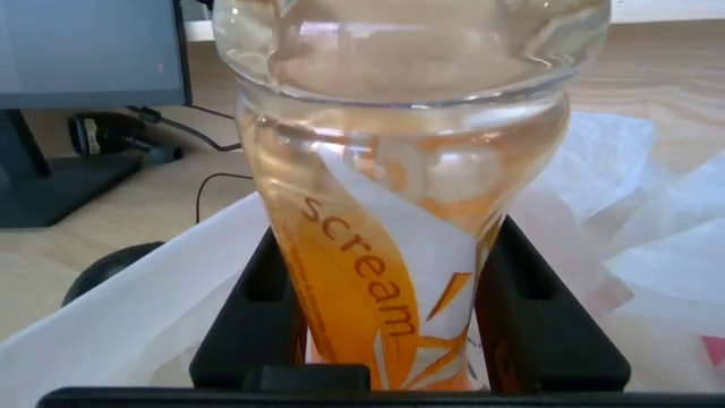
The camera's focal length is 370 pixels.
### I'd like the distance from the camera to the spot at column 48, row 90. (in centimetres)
About 36.6 centimeters

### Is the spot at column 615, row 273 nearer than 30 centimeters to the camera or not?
Yes

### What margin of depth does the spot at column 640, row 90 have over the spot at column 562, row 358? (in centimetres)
About 29.2 centimeters

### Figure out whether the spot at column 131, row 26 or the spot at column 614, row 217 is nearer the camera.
The spot at column 614, row 217

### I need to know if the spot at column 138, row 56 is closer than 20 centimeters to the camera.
No

